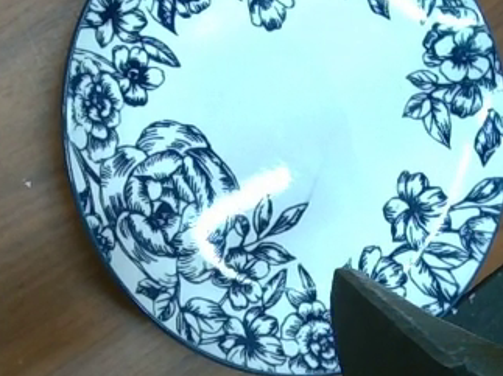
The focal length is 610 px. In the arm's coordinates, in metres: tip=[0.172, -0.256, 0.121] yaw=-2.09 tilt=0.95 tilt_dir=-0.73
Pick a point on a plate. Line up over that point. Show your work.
Plate: at (288, 118)
Where the gripper would land: (88, 264)
Offset right in the picture ≈ 0.089 m
Offset up in the picture ≈ 0.066 m
Picture right, in the arm's axes = (cos(yaw), sin(yaw)) = (cos(-2.09), sin(-2.09)) = (-0.496, -0.868)
Picture up, in the arm's axes = (-sin(yaw), cos(yaw)) = (0.868, -0.496)
Move = offset right * picture right + offset up * picture up = 0.089 * (-0.496, -0.868) + 0.066 * (0.868, -0.496) = (0.013, -0.110) m
Target = tip + move = (0.172, -0.256) + (0.013, -0.110) = (0.185, -0.366) m
Distance to move = sqrt(0.013^2 + (-0.110)^2) = 0.111 m
Lined up before the move (within 0.02 m)? 0.111 >= 0.02, so no
